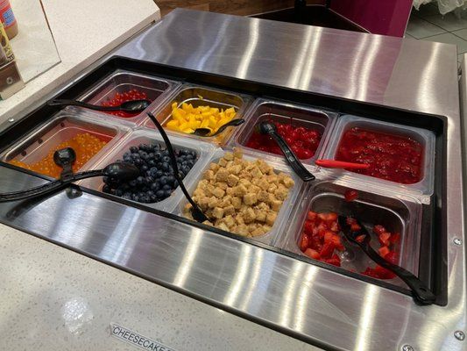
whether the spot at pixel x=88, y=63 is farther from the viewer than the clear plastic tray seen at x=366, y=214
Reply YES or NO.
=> YES
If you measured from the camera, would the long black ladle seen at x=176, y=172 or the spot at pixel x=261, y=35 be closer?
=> long black ladle seen at x=176, y=172
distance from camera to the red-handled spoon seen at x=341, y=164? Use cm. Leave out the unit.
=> 73.7
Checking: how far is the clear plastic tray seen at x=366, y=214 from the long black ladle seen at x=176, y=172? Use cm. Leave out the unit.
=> 27.5
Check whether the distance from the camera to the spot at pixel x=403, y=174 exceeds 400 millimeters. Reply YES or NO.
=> YES
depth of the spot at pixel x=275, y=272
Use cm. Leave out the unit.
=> 59.6
